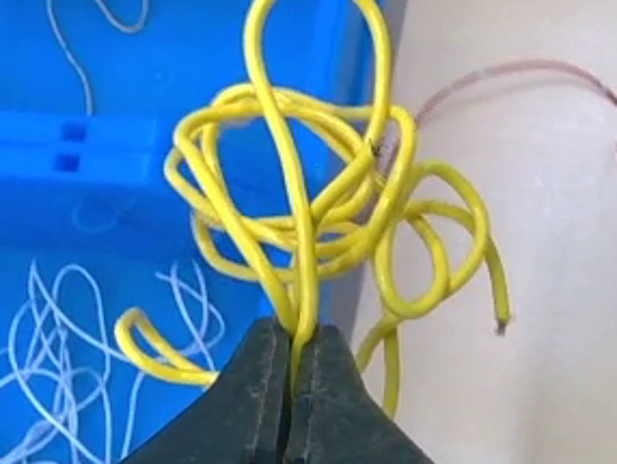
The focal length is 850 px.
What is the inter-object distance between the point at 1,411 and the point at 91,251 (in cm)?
8.2

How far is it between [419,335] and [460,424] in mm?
38

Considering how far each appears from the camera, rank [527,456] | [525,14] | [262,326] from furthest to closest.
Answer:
[525,14]
[527,456]
[262,326]

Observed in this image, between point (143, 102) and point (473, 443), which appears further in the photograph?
point (143, 102)

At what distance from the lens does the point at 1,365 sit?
388mm

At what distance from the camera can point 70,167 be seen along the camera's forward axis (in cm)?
27.6

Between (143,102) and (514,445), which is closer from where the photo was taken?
(514,445)

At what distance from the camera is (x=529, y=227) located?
330 millimetres

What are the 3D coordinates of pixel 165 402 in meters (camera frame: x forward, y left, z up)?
(0.355, 0.060, -0.071)

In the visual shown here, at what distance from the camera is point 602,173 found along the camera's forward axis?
32.6cm

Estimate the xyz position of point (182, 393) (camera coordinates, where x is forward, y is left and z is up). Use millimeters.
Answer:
(354, 53, -68)

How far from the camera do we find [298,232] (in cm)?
13.6

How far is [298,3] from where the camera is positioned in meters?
0.393

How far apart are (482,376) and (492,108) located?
0.362 ft

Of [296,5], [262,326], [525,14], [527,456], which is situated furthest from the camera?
[296,5]

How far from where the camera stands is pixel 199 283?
367 millimetres

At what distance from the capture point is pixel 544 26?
0.351 m

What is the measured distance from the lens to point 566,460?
30.2 cm

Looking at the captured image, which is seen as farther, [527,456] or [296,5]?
[296,5]

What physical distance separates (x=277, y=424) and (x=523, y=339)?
23.9 cm

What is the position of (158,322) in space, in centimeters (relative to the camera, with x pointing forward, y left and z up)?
(36.8, 6.5, -3.9)

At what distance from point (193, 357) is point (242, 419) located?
10.49 inches

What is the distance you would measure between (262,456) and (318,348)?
40 mm
